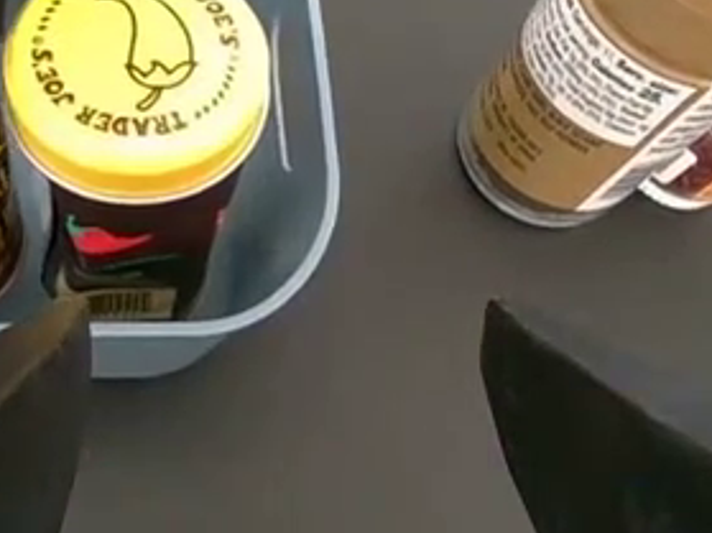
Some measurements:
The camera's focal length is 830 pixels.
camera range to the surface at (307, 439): 0.236 m.
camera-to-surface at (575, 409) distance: 0.089 m.
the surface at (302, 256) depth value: 0.170 m.
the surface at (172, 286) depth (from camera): 0.183 m.
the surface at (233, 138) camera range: 0.144 m.
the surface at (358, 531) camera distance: 0.229 m.
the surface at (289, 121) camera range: 0.199 m.
